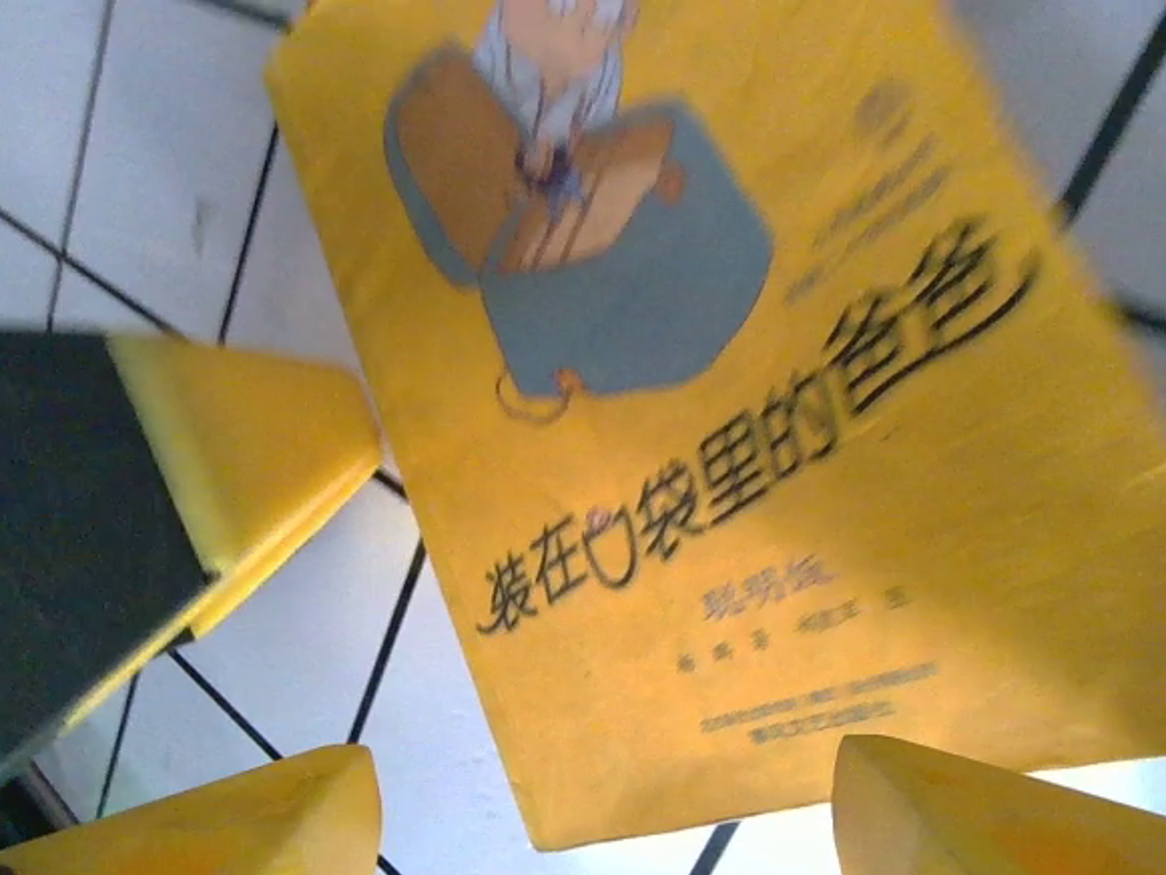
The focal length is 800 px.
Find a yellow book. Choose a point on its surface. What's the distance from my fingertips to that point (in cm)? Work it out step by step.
Where the fingertips would meet: pixel (601, 782), depth ≈ 9.3 cm
Yellow book: pixel (787, 450), depth ≈ 13.8 cm
Forward = object depth - fingertip depth = 13.8 - 9.3 = 4.5 cm
Right of the fingertips ≈ 3.3 cm
Down from the fingertips ≈ -4.1 cm
Straight-line distance = √(forward² + right² + down²) = √(4.5² + 3.3² + (-4.1)²) = 6.9 cm
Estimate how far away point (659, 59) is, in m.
0.147
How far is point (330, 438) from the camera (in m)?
0.122
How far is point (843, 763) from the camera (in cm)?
8.9
